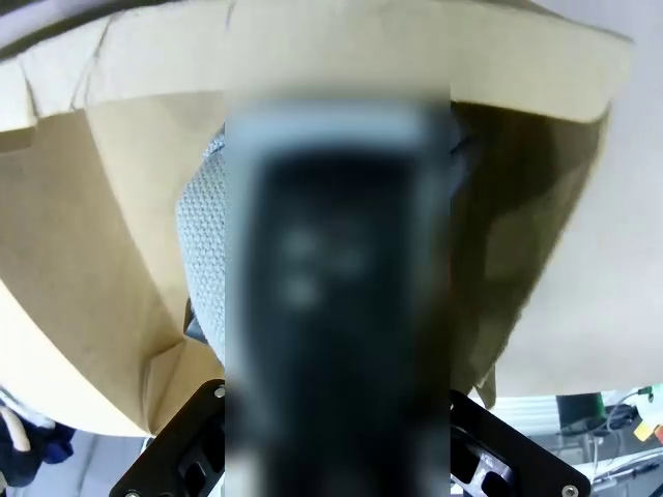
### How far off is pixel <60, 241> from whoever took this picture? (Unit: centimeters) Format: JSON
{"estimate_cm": 14.4}

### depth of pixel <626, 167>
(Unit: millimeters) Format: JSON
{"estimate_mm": 135}

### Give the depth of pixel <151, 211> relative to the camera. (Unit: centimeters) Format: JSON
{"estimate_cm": 18.8}

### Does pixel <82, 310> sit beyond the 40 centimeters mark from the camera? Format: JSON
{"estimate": false}

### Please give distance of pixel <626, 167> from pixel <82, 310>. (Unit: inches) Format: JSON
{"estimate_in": 10.9}

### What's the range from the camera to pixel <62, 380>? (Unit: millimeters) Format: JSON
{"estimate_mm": 169}

